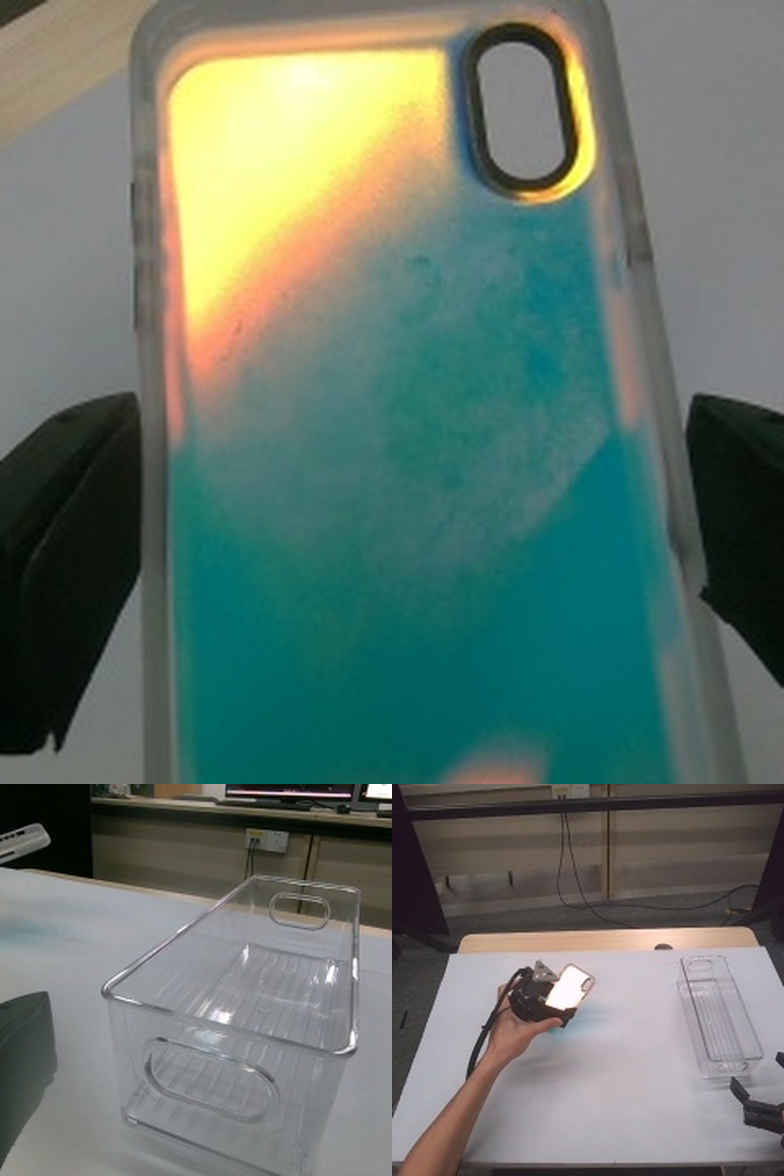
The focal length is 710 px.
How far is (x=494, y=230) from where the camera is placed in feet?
0.296

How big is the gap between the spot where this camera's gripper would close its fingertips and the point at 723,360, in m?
0.116

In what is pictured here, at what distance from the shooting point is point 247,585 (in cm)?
8.0

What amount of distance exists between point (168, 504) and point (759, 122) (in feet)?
0.753

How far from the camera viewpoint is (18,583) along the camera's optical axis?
6.3 centimetres

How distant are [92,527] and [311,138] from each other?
0.055 meters

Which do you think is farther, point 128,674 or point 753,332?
point 753,332

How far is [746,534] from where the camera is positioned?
0.080 m

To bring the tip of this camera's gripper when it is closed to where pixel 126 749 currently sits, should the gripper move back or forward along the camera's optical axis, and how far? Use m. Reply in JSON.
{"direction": "forward", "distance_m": 0.038}

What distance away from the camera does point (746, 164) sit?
0.224 m

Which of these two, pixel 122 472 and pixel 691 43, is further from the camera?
pixel 691 43

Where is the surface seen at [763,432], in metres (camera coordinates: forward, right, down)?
(0.081, 0.041, 0.005)

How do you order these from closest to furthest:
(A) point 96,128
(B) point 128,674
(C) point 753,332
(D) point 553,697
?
1. (D) point 553,697
2. (B) point 128,674
3. (C) point 753,332
4. (A) point 96,128

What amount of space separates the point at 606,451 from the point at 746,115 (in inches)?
7.78

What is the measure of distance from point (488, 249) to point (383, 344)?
1.8 cm

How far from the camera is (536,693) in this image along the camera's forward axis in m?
0.081

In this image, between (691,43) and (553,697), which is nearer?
(553,697)

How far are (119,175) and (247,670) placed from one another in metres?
0.202

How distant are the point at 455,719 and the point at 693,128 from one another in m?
0.214

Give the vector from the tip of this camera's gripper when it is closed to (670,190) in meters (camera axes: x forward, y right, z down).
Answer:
(0.106, 0.082, -0.068)

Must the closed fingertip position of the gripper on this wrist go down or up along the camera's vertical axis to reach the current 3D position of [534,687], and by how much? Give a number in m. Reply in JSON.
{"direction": "down", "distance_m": 0.026}

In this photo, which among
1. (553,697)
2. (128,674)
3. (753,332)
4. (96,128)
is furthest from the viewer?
(96,128)

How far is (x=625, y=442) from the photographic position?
85mm

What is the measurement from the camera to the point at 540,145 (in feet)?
0.754

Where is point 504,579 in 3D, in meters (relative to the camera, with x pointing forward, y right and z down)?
(0.082, 0.013, 0.022)

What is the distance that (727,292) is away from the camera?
0.202 meters

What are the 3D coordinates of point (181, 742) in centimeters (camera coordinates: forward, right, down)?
(7.7, -2.4, 3.9)
